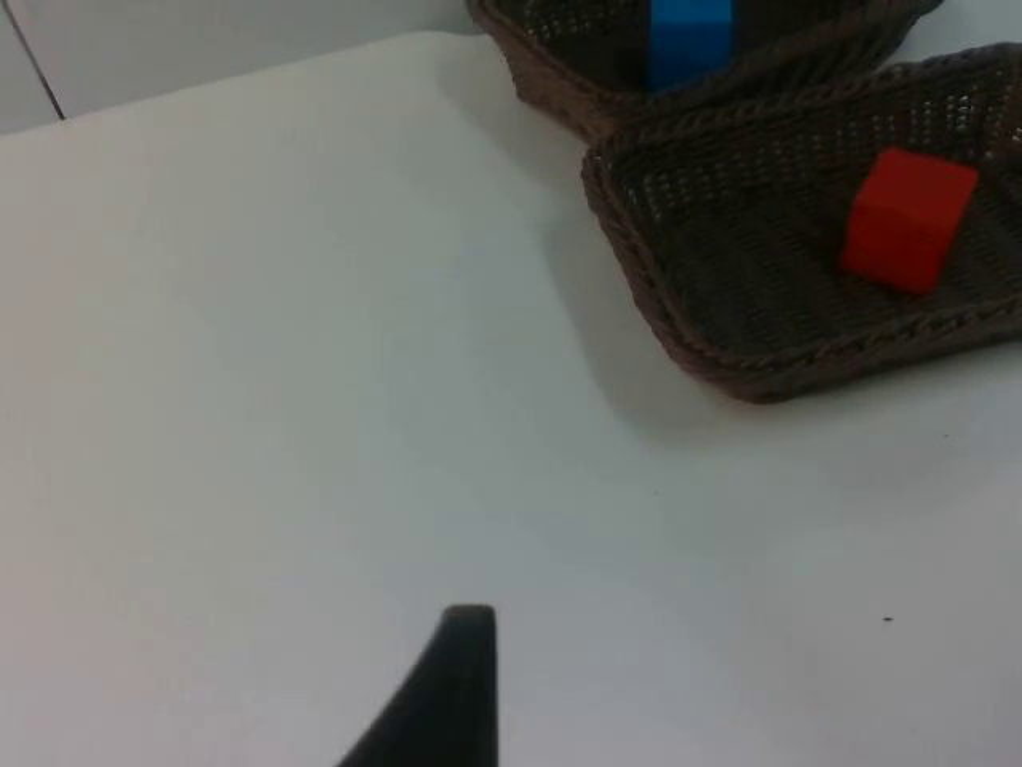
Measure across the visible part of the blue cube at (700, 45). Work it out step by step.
True span ≈ 5.0 cm
Opposite edges: (650, 45), (732, 45)
Apparent span = 732 - 650 = 82 px
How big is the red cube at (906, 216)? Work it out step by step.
True span ≈ 6.7 cm
Opposite edges: (881, 281), (929, 158)
Apparent span = sqrt((929 - 881)^2 + (281 - 158)^2) = 132 px
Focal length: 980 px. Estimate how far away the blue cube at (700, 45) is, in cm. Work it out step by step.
Depth = focal length * true span / apparent span = 980 * 5.0 / 82 = 59.8 cm
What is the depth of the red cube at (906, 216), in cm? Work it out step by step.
Depth = focal length * true span / apparent span = 980 * 6.7 / 132 = 49.7 cm
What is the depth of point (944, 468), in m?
0.469
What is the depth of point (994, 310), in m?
0.449
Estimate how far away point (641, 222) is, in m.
0.559
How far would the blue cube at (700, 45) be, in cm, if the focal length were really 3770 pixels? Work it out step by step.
Depth = focal length * true span / apparent span = 3770 * 5.0 / 82 = 229.9 cm
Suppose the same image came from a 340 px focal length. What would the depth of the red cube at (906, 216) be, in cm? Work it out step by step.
Depth = focal length * true span / apparent span = 340 * 6.7 / 132 = 17.3 cm
